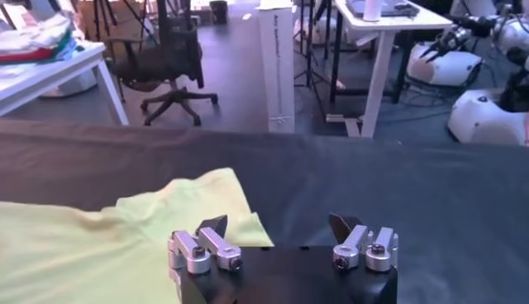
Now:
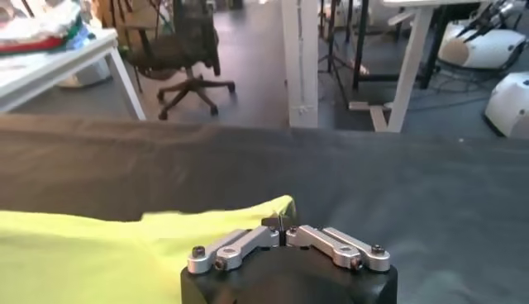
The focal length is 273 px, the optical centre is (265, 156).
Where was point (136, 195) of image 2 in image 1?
[130, 187]
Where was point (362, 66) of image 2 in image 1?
[338, 81]
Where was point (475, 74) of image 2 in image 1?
[440, 91]
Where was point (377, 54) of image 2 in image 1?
[353, 71]
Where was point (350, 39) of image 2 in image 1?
[328, 56]
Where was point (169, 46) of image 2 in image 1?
[154, 59]
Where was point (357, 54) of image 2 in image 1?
[333, 70]
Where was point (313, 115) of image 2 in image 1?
[290, 125]
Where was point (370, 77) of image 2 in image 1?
[346, 91]
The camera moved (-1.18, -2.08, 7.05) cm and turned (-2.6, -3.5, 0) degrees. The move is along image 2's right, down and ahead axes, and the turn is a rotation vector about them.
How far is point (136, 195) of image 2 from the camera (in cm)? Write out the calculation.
In image 1: (130, 187)
Lens distortion: small
Without the rotation = (130, 187) rotated by (2.6, 3.5, 0) degrees = (151, 174)
Disparity in y = 174 - 195 = -21 px
Pixels from centre = 174 - 156 = 18 px
Depth = (focal length · move down - pixels from centre · move ahead) / disparity = (273 · (-2.08) - 18 · 7.05) / (-21) = (-567.84 - 126.9) / (-21) = -694.74 / (-21) = 33.1 cm
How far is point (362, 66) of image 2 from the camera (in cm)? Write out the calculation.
In image 1: (338, 81)
Lens distortion: small
Without the rotation = (338, 81) rotated by (2.6, 3.5, 0) degrees = (357, 66)
Disparity in x = 357 - 362 = -5 px, too small to triangulate
Estimated depth ≈ 234.3 cm
